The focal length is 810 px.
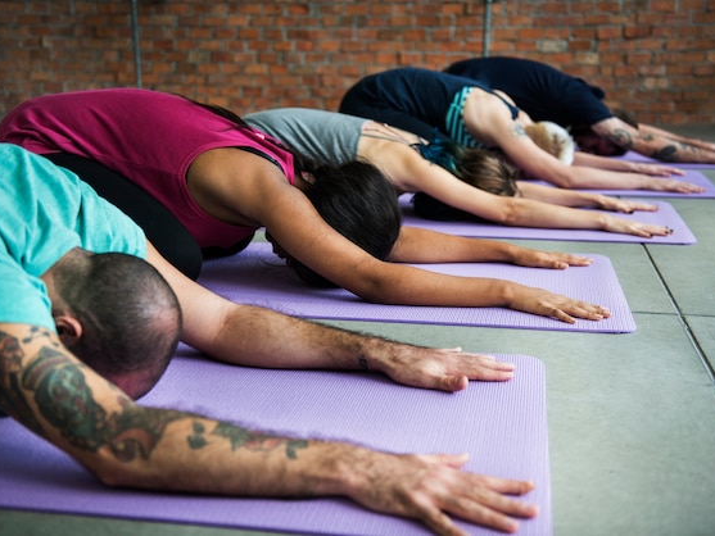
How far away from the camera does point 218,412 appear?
176cm

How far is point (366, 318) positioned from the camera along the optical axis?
7.87ft

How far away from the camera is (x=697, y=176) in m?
4.80

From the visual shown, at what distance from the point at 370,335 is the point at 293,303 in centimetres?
63

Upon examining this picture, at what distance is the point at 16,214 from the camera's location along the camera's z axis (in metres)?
1.44

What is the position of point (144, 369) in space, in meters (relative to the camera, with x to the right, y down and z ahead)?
(-0.37, 0.18, 1.41)

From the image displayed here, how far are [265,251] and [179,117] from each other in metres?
0.90

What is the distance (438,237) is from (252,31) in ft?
17.0

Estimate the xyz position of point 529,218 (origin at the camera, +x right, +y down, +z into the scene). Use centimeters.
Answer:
(75, -22, 356)

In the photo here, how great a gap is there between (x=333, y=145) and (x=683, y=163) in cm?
306

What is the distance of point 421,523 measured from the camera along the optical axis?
1.34 m

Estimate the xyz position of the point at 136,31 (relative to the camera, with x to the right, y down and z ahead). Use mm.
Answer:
(-2078, -2229, 7656)

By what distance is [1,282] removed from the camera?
1.27 meters

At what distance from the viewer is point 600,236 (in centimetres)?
343

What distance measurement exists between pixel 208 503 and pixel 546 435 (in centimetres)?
70

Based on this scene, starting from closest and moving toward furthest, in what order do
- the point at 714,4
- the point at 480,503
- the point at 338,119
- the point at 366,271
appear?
the point at 480,503 → the point at 366,271 → the point at 338,119 → the point at 714,4

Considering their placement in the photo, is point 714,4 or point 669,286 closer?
point 669,286

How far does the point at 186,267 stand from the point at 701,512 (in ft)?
5.30

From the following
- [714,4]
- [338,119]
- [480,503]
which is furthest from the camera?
[714,4]

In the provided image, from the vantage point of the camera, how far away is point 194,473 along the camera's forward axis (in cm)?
131

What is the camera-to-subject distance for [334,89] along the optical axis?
756 cm

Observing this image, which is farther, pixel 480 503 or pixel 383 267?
pixel 383 267

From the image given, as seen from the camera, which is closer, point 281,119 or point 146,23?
point 281,119
